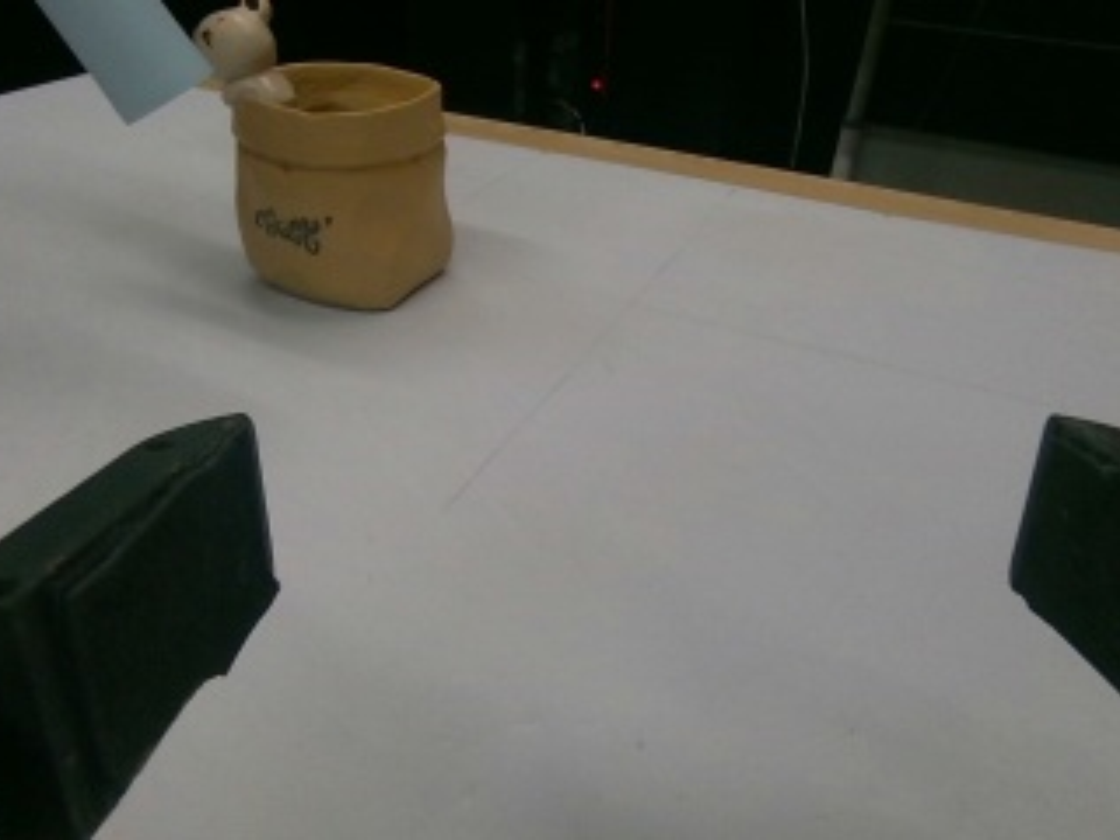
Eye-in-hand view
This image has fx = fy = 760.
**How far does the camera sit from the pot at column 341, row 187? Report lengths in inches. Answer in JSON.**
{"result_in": 10.6}

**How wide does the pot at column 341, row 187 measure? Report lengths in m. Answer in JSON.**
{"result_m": 0.078}

